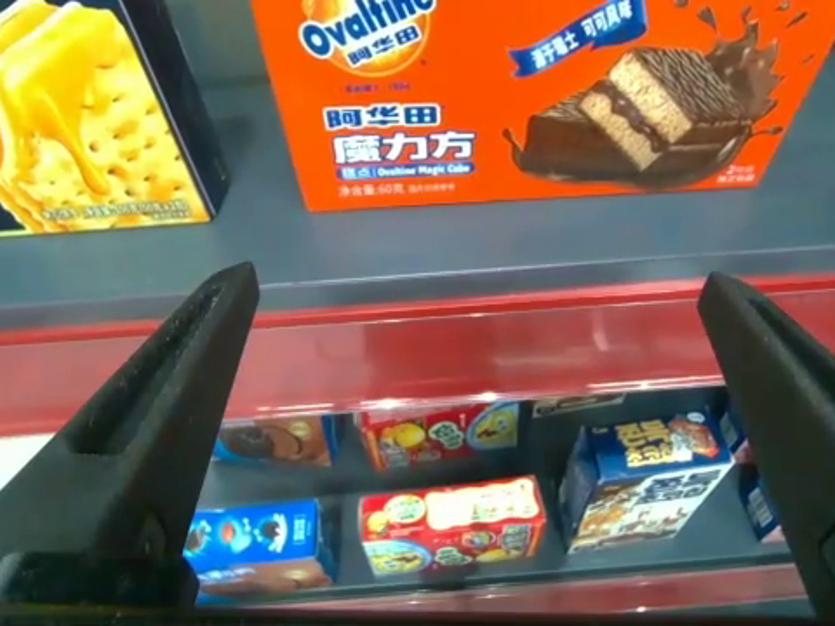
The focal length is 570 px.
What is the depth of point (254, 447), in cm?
54.5
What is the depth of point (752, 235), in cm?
24.1
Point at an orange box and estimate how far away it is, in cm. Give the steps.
Pixel: (554, 96)
Endpoints: (279, 106), (801, 106)
Size in the image = 801 - 279 = 522 px
True size ~ 20.8 cm
Depth = focal length * true size / size in the image = 570 * 20.8 / 522 = 22.7 cm
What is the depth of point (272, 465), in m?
0.563
